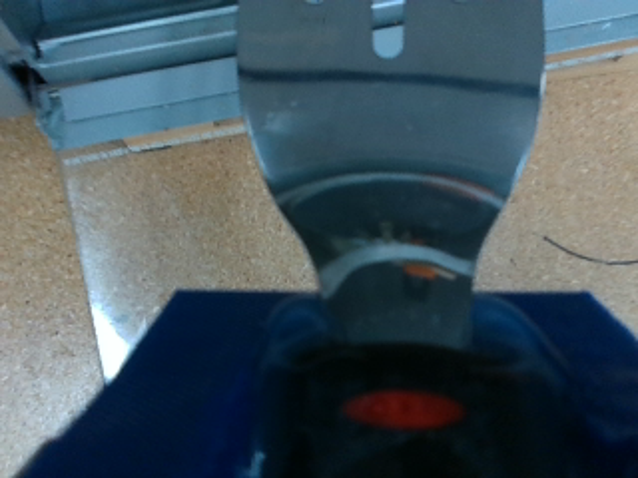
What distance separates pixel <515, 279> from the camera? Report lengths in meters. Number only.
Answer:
0.313
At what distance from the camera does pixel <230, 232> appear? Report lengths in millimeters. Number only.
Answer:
305
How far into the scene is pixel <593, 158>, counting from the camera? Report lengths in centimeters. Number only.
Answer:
32.8
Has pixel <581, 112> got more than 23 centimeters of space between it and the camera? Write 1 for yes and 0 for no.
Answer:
1
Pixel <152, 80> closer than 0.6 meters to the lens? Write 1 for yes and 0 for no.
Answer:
1
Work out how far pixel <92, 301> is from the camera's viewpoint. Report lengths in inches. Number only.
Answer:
11.5
